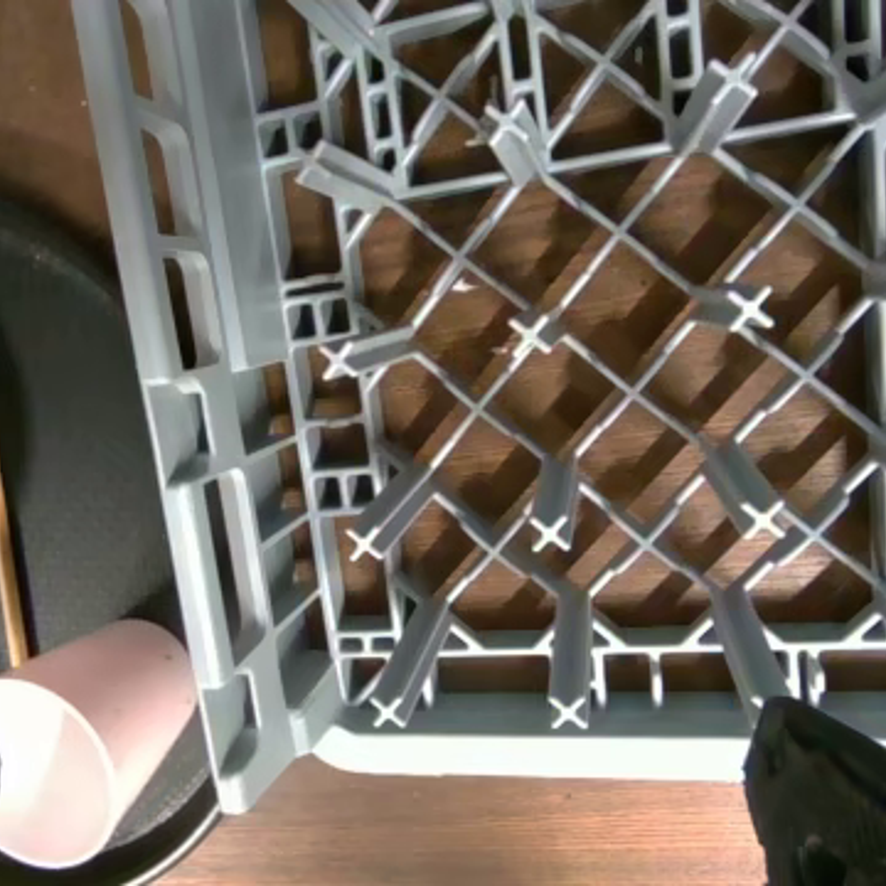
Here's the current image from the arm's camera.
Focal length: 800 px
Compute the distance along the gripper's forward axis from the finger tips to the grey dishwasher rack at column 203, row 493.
14.4 centimetres
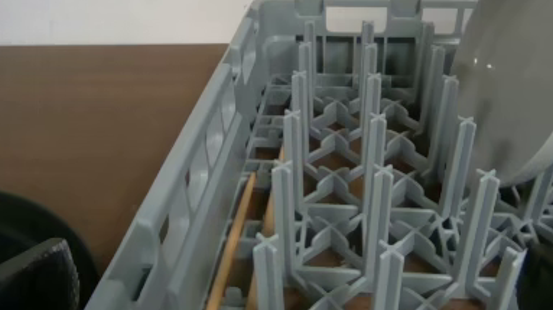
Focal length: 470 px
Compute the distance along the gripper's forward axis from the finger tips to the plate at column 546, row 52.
22.5 centimetres
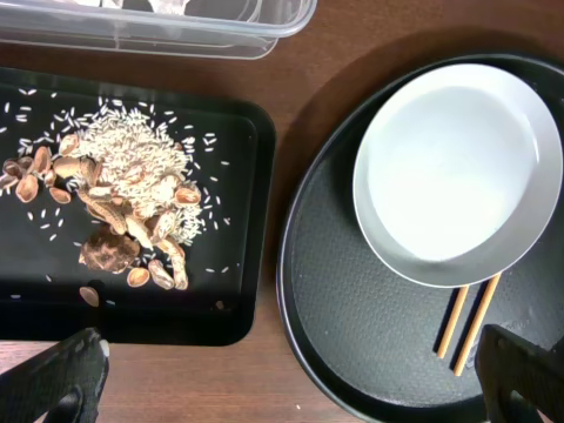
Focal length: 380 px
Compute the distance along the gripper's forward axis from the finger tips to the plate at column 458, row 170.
25.1 centimetres
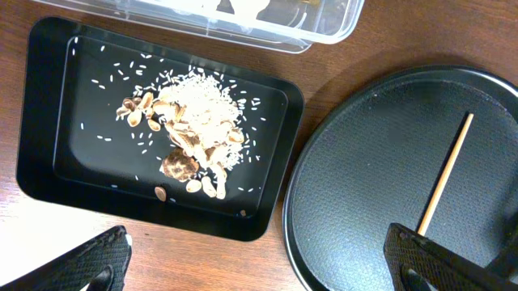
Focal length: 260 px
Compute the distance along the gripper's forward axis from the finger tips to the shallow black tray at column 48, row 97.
20.4 centimetres
